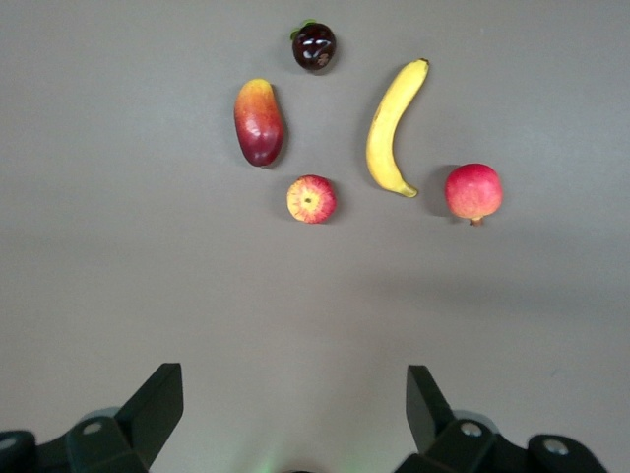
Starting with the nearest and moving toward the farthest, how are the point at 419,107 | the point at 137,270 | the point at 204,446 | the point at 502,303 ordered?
the point at 419,107, the point at 502,303, the point at 137,270, the point at 204,446

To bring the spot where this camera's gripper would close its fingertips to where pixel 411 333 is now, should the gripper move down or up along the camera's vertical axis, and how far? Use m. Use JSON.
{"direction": "down", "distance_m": 0.090}

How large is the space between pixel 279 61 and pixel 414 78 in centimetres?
19.9

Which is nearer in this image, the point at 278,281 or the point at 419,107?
the point at 419,107

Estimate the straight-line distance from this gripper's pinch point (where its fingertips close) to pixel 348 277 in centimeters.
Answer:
45.6

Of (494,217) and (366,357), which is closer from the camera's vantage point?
(494,217)

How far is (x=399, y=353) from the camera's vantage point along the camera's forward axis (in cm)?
63.5

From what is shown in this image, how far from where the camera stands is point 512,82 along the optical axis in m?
0.539

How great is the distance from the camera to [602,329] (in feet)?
1.960

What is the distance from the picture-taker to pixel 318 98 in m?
0.566

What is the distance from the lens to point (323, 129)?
574 millimetres

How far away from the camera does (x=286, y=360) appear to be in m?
0.655

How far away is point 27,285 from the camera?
2.185ft

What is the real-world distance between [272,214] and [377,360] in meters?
0.300

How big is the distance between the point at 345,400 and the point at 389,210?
0.338 meters

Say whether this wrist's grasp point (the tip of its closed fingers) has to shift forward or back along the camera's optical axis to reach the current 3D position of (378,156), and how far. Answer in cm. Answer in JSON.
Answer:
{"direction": "forward", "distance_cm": 37.2}

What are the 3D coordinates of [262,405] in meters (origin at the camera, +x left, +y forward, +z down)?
(0.099, 0.676, 0.293)

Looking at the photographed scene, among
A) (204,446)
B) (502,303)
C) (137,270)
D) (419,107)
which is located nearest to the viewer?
(419,107)

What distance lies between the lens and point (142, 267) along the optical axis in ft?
2.108

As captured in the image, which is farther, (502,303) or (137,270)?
(137,270)

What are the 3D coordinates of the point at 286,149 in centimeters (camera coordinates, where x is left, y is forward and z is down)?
(4.8, 58.5, -14.0)

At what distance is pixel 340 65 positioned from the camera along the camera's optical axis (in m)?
0.554

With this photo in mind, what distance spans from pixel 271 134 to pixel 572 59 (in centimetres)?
43.3

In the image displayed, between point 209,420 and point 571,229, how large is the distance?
27.02 inches

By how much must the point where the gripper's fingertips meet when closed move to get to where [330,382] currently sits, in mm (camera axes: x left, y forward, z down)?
(-31, 492, 182)

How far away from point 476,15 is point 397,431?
0.666m

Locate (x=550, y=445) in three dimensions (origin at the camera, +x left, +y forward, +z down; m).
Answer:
(-0.059, 0.096, 0.052)
